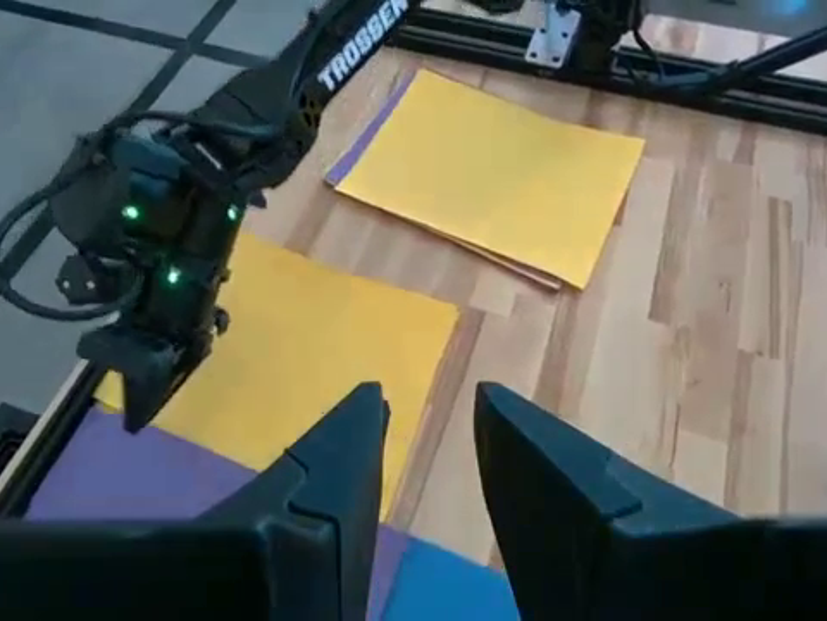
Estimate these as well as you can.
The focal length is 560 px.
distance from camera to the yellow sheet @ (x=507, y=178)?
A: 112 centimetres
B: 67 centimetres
B
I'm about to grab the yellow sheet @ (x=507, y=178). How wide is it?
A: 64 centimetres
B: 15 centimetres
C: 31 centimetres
C
